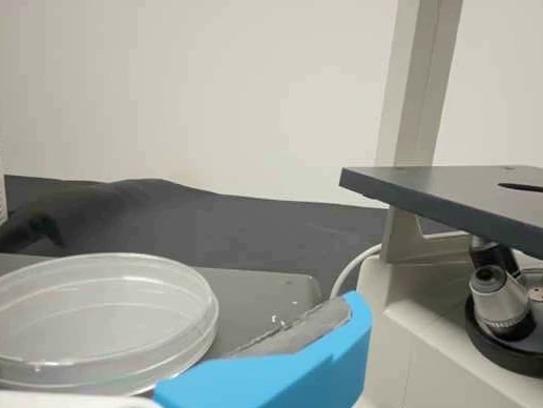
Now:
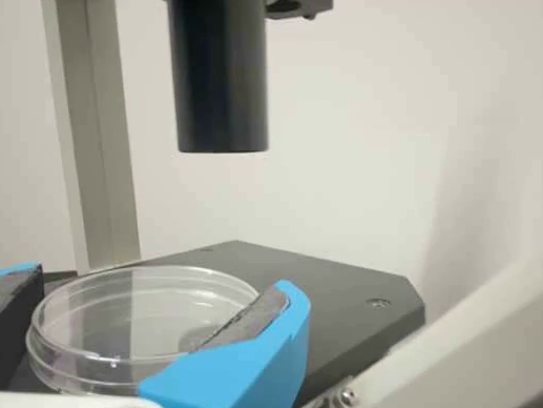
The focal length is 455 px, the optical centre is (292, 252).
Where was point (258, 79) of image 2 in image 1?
out of view
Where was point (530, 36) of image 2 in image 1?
out of view
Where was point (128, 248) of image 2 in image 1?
[427, 120]
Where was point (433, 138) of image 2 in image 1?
out of view
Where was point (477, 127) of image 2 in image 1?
out of view
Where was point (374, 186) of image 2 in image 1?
out of view
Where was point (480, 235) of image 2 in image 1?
out of view
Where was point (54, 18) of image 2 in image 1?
out of view
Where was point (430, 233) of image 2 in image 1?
out of view
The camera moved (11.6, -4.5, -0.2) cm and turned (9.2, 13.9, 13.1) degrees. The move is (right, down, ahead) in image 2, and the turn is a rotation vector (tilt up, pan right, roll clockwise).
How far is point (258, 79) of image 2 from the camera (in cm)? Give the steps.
In image 1: out of view, so can't triangulate
Depth ≈ 21.3 cm
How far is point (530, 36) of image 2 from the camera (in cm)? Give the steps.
In image 1: out of view, so can't triangulate
Depth ≈ 32.4 cm
